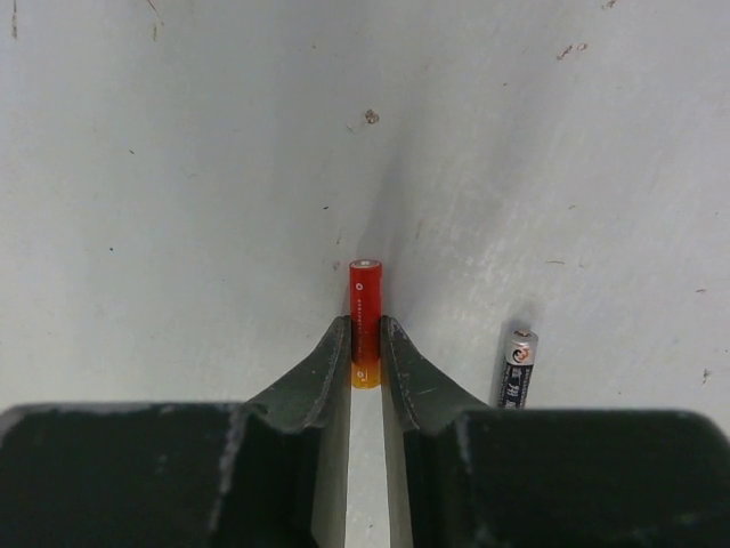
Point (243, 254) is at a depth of 14.5 centimeters.
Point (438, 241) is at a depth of 14.2 centimeters.
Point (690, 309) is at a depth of 14.6 centimeters.
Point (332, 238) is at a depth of 14.3 centimeters.
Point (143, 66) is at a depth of 12.8 centimeters.
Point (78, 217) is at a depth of 14.4 centimeters.
